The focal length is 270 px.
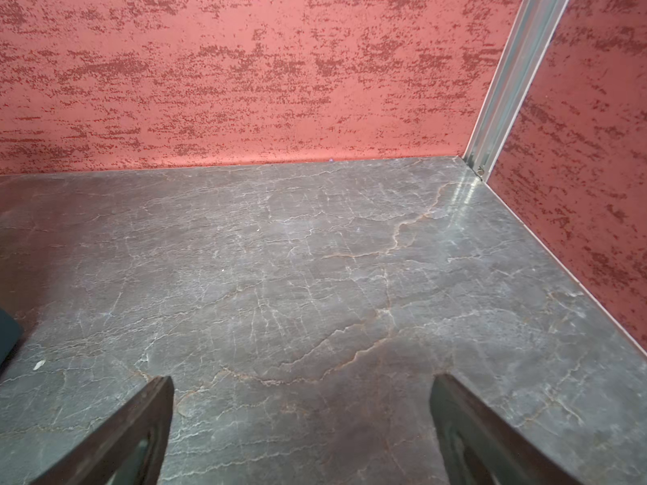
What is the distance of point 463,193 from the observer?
0.363 metres

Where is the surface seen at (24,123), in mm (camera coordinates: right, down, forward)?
(-447, -166, 360)

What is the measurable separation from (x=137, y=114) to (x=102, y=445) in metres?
0.443

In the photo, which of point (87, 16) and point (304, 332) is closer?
point (304, 332)

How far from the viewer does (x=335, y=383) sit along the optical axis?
195mm

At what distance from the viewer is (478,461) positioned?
0.276 ft

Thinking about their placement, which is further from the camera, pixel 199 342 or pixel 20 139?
pixel 20 139

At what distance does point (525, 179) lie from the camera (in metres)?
0.402

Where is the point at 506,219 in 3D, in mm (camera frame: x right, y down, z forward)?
(206, -25, 331)

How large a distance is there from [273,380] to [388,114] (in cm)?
38.1

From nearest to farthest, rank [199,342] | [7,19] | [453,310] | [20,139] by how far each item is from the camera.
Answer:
1. [199,342]
2. [453,310]
3. [7,19]
4. [20,139]

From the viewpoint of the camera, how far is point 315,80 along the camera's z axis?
0.378 m

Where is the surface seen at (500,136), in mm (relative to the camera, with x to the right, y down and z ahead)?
(261, -149, 433)

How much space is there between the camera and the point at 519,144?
408mm

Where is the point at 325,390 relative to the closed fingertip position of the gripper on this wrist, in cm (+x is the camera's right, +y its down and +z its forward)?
(0.9, 4.6, 9.6)

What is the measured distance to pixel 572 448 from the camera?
18.0cm

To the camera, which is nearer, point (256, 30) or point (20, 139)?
point (256, 30)

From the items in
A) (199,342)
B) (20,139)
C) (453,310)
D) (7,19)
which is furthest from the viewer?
(20,139)

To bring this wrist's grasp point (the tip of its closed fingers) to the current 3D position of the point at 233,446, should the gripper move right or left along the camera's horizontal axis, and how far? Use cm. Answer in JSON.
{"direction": "left", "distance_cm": 4.7}

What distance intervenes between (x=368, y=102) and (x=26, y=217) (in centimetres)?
47.7

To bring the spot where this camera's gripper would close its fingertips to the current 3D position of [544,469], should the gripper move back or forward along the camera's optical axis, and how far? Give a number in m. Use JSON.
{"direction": "back", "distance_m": 0.033}

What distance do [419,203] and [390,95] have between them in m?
0.166

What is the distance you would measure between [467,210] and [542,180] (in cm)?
12.2

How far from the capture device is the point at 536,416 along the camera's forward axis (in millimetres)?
191

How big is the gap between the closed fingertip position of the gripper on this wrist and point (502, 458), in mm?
57

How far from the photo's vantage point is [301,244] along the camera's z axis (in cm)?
28.9

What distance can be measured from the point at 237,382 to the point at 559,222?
1.309ft
